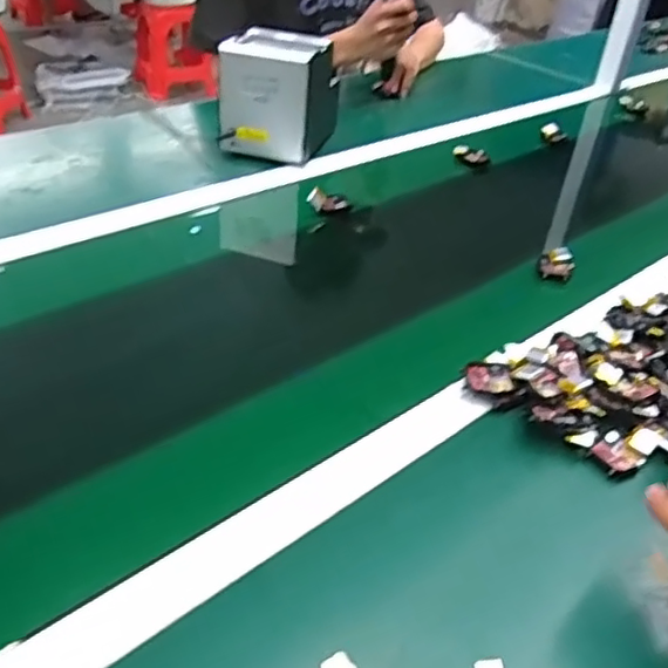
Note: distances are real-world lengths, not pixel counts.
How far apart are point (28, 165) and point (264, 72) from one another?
0.33 metres

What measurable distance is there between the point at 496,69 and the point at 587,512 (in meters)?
1.38

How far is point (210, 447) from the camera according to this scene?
30.71 inches

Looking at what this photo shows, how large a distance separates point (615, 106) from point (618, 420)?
1.04 metres

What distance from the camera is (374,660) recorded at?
16.25 inches

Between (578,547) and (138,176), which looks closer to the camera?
(578,547)

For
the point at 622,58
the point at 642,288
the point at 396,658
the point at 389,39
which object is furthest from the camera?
the point at 622,58

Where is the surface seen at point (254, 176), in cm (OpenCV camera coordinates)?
(-11.1, -22.2, 98.8)

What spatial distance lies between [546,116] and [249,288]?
0.71m

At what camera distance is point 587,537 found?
50.6 cm

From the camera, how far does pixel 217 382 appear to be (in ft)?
4.59

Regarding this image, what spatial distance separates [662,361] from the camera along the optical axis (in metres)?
0.62

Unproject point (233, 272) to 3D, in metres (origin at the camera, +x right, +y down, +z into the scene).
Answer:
(-0.198, -0.121, 1.384)

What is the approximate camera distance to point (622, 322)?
2.204ft

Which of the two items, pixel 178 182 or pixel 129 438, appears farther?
pixel 129 438

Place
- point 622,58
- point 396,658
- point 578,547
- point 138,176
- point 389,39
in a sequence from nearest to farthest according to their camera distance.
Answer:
point 396,658, point 578,547, point 138,176, point 389,39, point 622,58

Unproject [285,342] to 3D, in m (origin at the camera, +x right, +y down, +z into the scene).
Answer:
(-0.103, 0.019, 1.478)

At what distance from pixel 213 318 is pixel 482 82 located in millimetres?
850

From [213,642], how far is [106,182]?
0.68 meters

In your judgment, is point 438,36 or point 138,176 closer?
point 138,176

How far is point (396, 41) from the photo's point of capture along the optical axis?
1.19 meters

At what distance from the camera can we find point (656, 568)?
19.07 inches

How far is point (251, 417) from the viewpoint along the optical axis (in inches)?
31.99
